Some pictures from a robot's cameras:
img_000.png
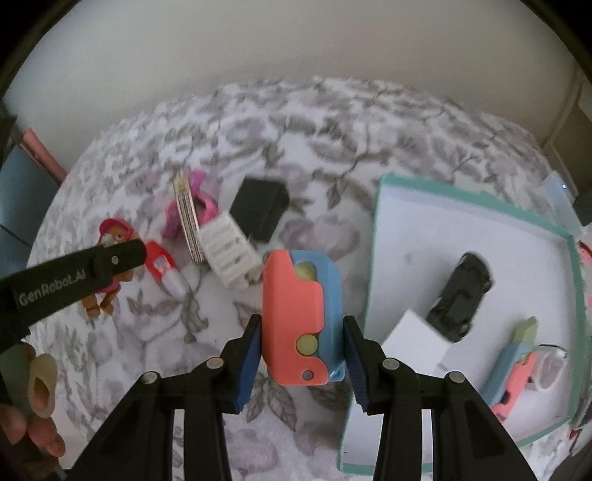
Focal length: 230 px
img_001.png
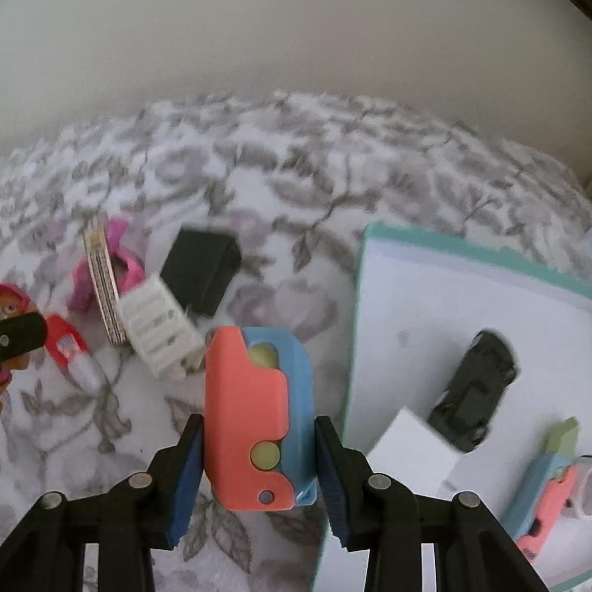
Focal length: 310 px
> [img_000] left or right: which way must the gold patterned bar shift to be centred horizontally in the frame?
Right.
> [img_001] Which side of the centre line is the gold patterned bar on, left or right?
Left.
